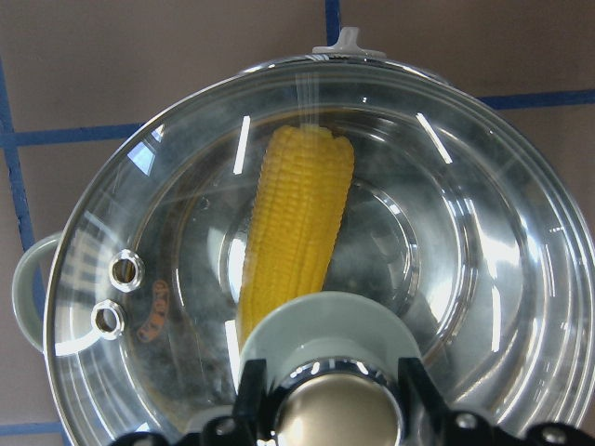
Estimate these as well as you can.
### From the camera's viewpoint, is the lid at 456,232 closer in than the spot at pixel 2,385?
Yes.

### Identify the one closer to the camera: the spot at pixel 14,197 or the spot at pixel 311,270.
The spot at pixel 311,270.

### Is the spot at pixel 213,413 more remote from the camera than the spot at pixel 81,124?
No.

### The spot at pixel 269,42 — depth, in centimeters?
30.1 centimetres.

